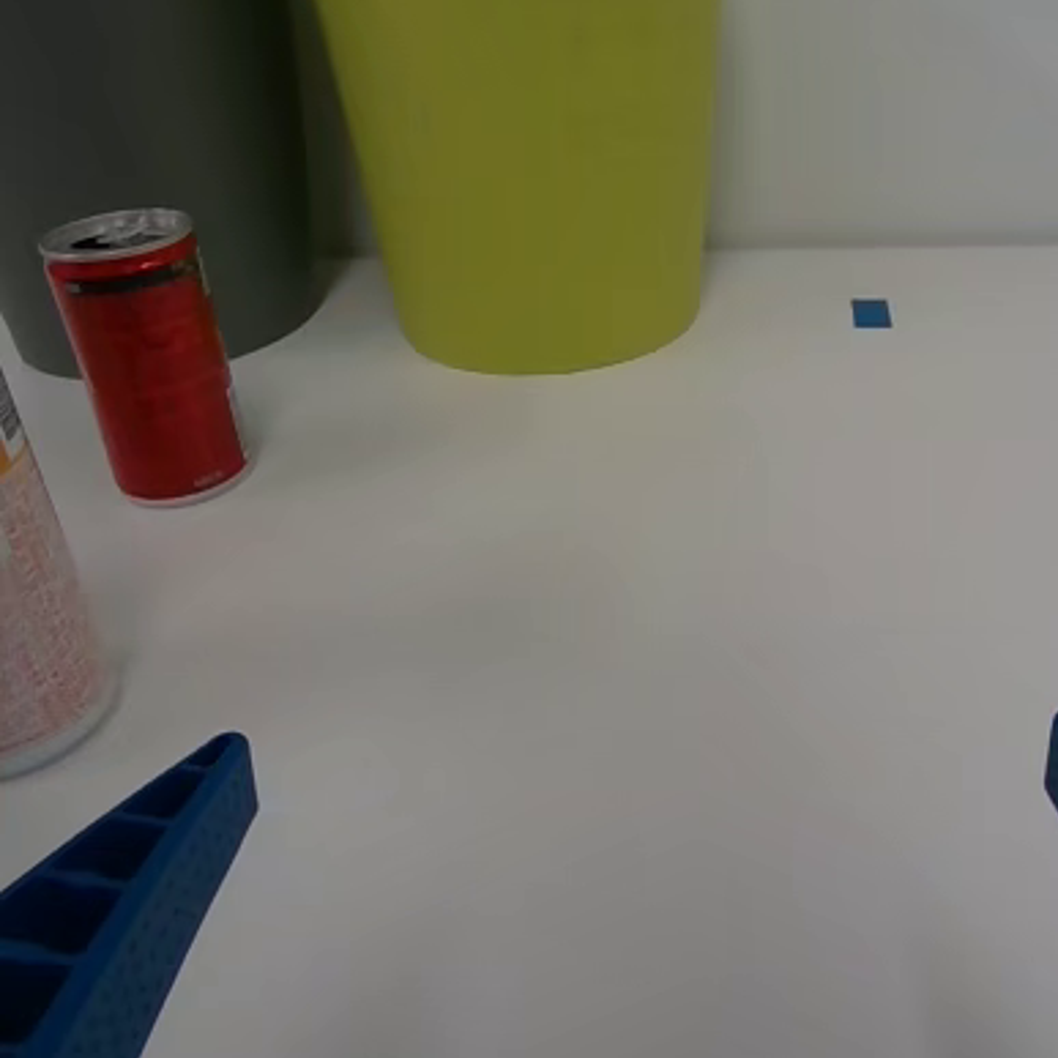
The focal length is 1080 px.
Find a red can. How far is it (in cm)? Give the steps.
Location: (138, 315)
Opposite edges: (110, 215), (185, 503)
Span in pixels = sqrt((185 - 110)^2 + (503 - 215)^2) = 298 px
Actual span ≈ 11.3 cm
Distance = focal length * actual span / span in pixels = 1080 * 11.3 / 298 = 41.0 cm
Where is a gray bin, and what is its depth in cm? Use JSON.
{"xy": [129, 23], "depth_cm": 44.7}
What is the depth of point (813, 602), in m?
0.355
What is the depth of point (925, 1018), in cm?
22.9
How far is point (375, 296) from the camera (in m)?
0.615
